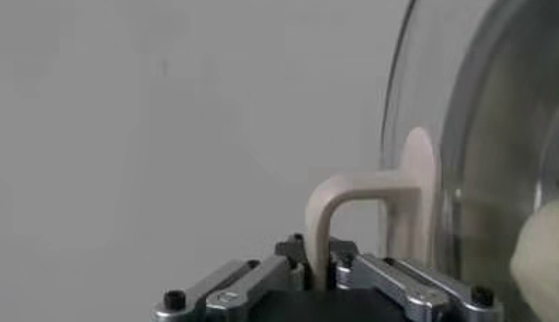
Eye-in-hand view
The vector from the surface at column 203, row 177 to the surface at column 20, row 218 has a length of 9.2 inches.
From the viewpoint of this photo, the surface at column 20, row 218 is 22.0 inches away.
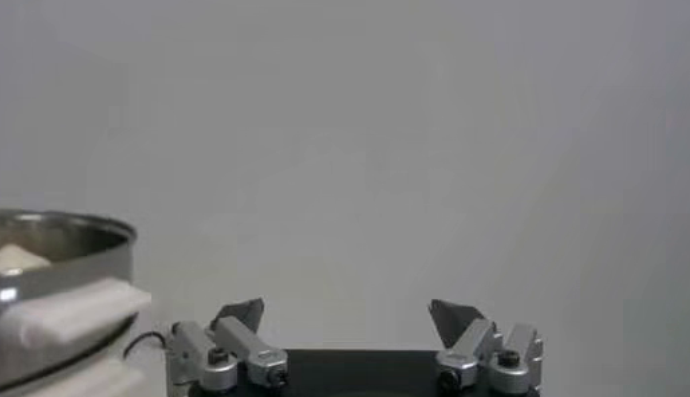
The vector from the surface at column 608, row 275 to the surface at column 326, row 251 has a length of 12.6 inches.
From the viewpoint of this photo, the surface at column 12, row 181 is 27.6 inches away.
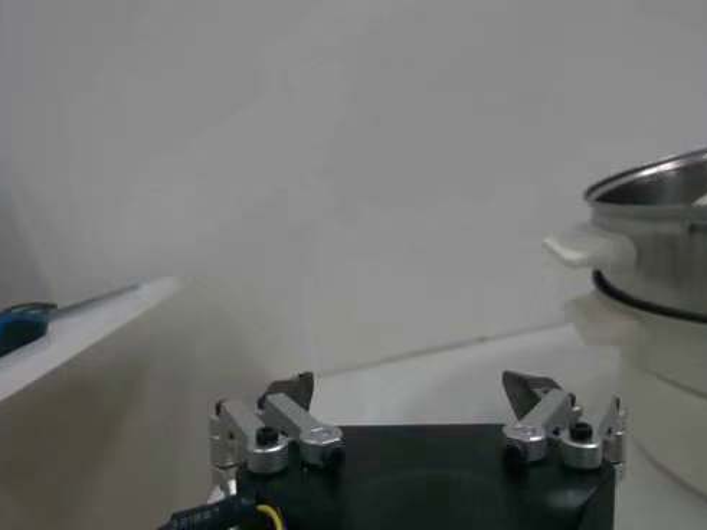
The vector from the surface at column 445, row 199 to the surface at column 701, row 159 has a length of 12.1 inches.
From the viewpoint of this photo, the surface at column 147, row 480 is 32.5 inches away.
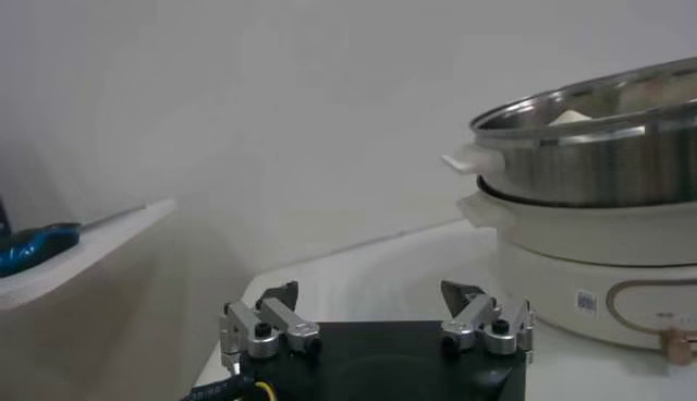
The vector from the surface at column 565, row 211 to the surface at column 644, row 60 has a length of 22.0 inches.
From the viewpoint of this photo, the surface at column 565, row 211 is 12.0 inches away.
